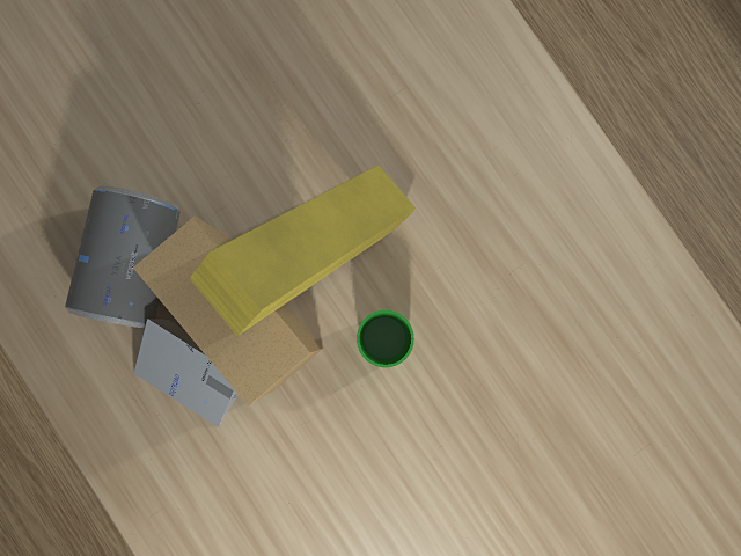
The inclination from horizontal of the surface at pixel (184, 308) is 0 deg.
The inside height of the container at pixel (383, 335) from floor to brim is 52 mm.
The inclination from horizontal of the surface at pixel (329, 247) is 49 deg.
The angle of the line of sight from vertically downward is 4 deg.
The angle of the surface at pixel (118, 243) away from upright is 81 deg.
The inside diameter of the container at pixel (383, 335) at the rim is 43 mm.
